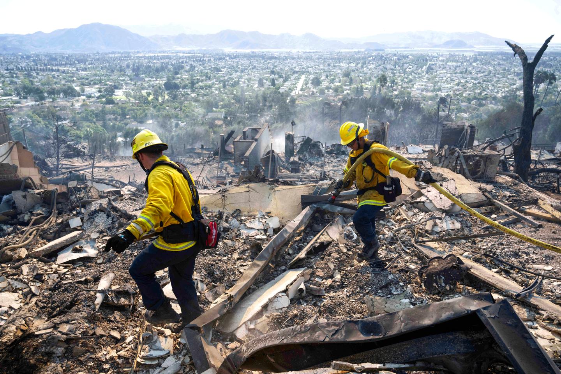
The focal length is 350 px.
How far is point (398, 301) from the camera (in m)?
3.434
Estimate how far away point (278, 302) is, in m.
3.600
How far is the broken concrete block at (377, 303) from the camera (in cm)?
344.1
